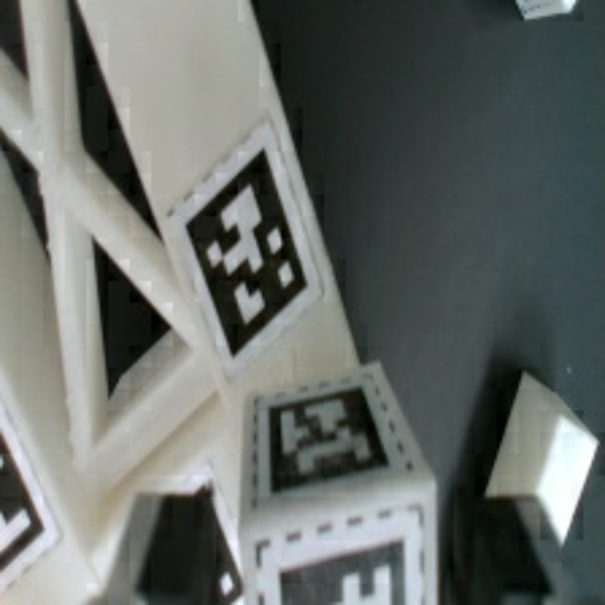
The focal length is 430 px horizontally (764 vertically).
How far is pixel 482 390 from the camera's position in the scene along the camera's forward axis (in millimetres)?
214

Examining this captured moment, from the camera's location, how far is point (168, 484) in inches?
4.09

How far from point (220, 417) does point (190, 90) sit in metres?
0.043

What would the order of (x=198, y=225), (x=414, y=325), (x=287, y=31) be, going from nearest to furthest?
(x=198, y=225)
(x=287, y=31)
(x=414, y=325)

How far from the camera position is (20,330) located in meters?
0.103

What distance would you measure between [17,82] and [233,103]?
5.3cm

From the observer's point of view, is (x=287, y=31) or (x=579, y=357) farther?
(x=579, y=357)

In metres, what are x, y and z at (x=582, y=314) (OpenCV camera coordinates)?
(0.136, 0.005, 0.212)

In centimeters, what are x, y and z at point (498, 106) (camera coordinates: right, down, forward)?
(8.6, -4.8, 19.3)

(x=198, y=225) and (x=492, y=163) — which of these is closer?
(x=198, y=225)

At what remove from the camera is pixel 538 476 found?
19.1 centimetres

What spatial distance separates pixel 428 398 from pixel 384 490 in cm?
15.5

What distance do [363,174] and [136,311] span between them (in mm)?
109

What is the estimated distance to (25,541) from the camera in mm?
103

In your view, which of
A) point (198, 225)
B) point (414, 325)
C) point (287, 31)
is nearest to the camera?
point (198, 225)

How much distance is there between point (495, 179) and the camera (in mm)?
199

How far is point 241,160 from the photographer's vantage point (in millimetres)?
91

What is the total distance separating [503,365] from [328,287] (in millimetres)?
151

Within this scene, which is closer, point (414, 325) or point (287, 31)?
point (287, 31)

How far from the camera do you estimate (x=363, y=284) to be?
20.1 centimetres

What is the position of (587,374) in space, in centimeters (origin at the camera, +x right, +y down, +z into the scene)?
(14.3, 2.2, 21.8)

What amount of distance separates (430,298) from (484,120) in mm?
51

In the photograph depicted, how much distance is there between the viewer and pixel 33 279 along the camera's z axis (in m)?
0.113
